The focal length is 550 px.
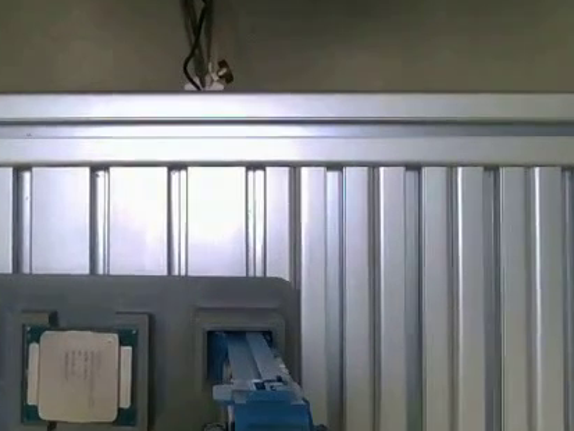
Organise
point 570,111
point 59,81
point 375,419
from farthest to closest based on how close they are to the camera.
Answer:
1. point 59,81
2. point 570,111
3. point 375,419

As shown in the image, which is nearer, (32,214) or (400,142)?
(32,214)

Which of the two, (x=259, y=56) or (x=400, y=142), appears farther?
(x=259, y=56)

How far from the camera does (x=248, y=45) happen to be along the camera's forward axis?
3.683ft

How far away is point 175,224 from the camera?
273mm

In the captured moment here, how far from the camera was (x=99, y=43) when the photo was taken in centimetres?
110.2

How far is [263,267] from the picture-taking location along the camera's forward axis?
0.28m

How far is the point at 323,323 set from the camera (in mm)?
277

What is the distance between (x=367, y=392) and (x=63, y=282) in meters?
0.16

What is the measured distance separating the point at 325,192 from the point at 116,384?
0.14 m

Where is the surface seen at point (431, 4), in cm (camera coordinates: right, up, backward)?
(29.6, 43.5, -117.9)

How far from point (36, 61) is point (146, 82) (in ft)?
0.76

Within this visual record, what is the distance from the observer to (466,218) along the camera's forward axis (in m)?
0.29

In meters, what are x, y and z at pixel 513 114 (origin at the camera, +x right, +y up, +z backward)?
(0.115, 0.051, -0.295)

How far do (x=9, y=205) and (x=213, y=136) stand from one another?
10.9 centimetres

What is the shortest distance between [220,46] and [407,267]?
93.1 cm

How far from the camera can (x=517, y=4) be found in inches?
47.44

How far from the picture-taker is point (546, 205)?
11.65 inches

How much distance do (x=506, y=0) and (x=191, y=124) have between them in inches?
44.32

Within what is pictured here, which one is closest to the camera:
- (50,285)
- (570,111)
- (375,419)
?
(50,285)

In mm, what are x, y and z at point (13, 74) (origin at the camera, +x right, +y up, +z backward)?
(-564, 292, -1075)

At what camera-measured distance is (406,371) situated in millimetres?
281

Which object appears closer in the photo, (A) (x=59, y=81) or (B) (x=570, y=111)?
(B) (x=570, y=111)
